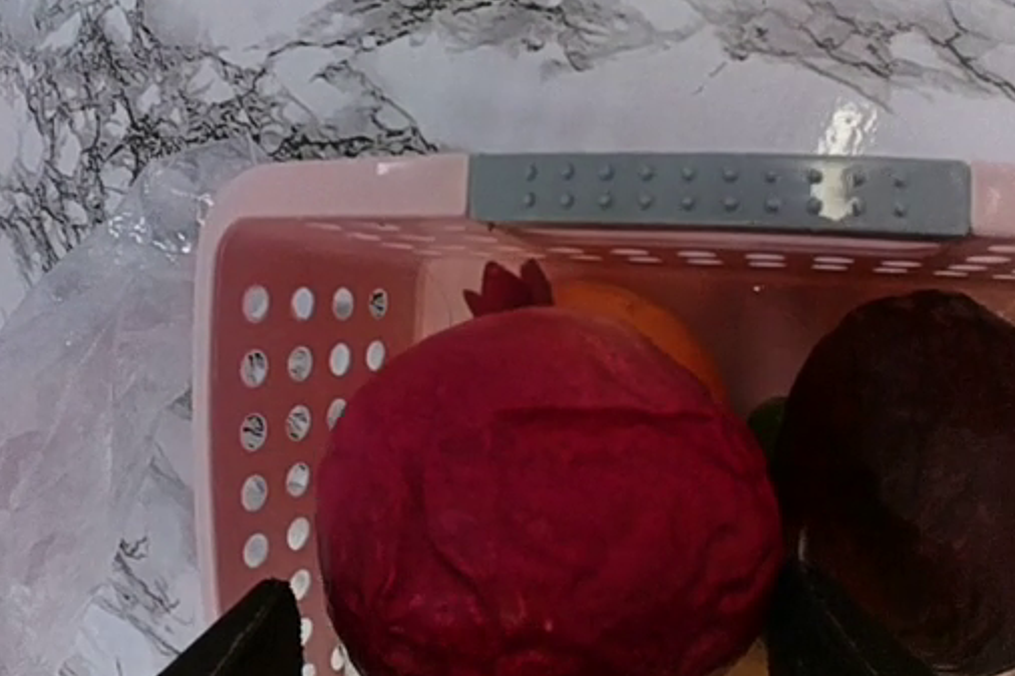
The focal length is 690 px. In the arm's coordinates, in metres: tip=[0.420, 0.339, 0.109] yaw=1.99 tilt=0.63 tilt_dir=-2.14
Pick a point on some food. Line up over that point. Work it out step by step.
Food: pixel (548, 518)
Where the gripper would land: (528, 618)
Gap right in the image ≈ 0.008 m
Gap up in the image ≈ 0.021 m
Image right, in the arm's axes = (cos(yaw), sin(yaw)) = (cos(1.99), sin(1.99)) = (-0.407, 0.913)
Image up, in the arm's axes = (-sin(yaw), cos(yaw)) = (-0.913, -0.407)
Move = gap right * image right + gap up * image up = 0.008 * (-0.407, 0.913) + 0.021 * (-0.913, -0.407) = (-0.022, -0.001) m
New position = tip + move = (0.420, 0.339) + (-0.022, -0.001) = (0.398, 0.338) m
Length of the move = sqrt((-0.022)^2 + (-0.001)^2) = 0.022 m
Lined up already (within 0.02 m)? 0.022 >= 0.02, so no
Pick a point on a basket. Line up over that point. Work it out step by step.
Basket: pixel (333, 263)
Where the gripper would land: (528, 618)
Gap right in the image ≈ -0.072 m
Gap up in the image ≈ 0.058 m
Image right, in the arm's axes = (cos(yaw), sin(yaw)) = (cos(1.99), sin(1.99)) = (-0.407, 0.913)
Image up, in the arm's axes = (-sin(yaw), cos(yaw)) = (-0.913, -0.407)
Move = gap right * image right + gap up * image up = -0.072 * (-0.407, 0.913) + 0.058 * (-0.913, -0.407) = (-0.024, -0.089) m
New position = tip + move = (0.420, 0.339) + (-0.024, -0.089) = (0.396, 0.250) m
Length of the move = sqrt((-0.024)^2 + (-0.089)^2) = 0.092 m
Lined up already (within 0.02 m)? 0.092 >= 0.02, so no
